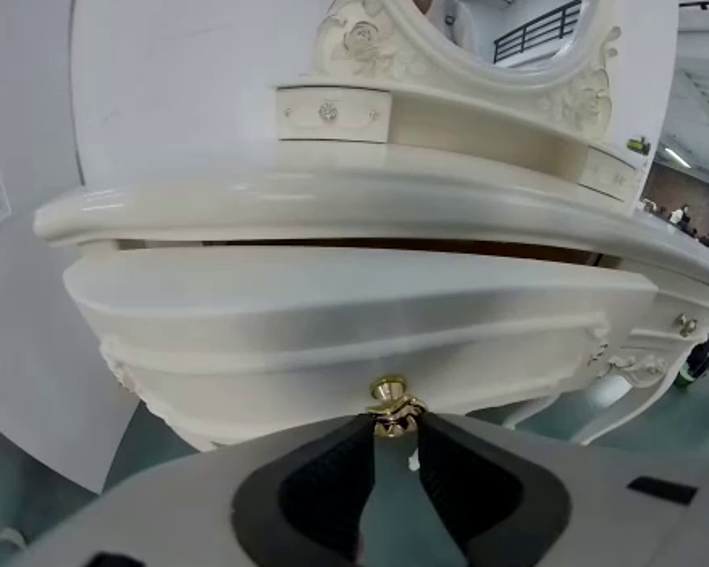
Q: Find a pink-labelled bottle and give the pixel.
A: not in this picture
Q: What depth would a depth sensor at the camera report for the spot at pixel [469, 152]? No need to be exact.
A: roughly 398 mm
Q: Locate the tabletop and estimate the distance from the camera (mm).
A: [360, 205], 104 mm
